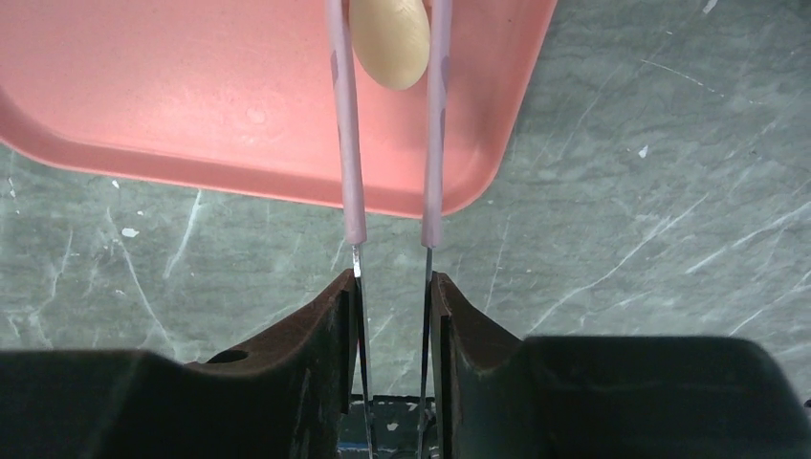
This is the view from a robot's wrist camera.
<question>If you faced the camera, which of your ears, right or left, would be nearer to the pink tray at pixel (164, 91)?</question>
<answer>right</answer>
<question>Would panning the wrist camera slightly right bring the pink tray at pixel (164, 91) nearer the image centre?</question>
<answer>no</answer>
